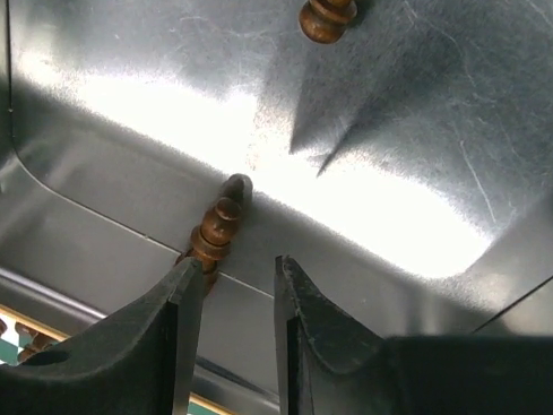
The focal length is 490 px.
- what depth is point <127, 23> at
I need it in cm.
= 13.5
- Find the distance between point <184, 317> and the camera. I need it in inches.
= 5.2
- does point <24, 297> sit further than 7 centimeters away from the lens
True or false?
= true
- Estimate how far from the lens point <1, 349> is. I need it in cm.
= 31.8
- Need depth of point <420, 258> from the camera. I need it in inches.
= 6.4
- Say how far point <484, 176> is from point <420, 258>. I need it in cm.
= 3.7
